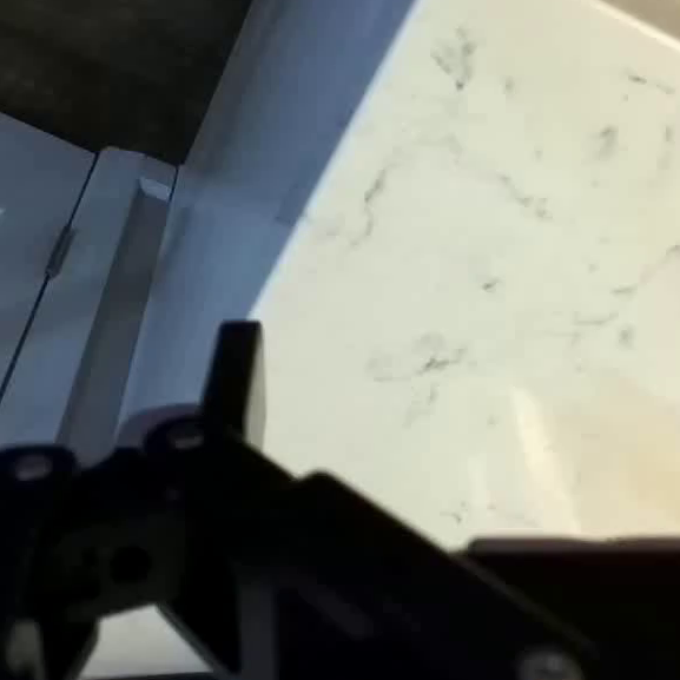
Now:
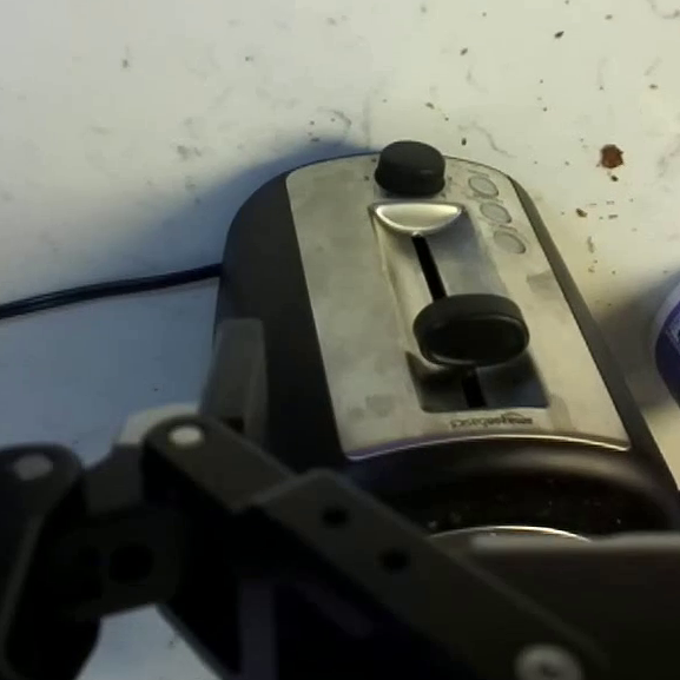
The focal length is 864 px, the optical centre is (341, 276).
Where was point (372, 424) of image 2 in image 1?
out of view
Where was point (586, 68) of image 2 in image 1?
out of view
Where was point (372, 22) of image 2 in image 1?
hidden
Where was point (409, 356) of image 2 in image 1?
out of view
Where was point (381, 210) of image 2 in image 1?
out of view
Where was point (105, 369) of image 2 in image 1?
out of view
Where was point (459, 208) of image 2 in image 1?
out of view
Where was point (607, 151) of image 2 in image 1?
out of view
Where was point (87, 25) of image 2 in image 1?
hidden
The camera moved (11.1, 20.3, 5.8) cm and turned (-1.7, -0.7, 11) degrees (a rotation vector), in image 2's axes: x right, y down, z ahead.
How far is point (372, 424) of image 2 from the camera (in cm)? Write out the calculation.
In image 1: out of view, so can't triangulate
Depth by eye ≈ 26.8 cm
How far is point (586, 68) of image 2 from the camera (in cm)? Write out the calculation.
In image 1: out of view, so can't triangulate
Depth by eye ≈ 38.4 cm
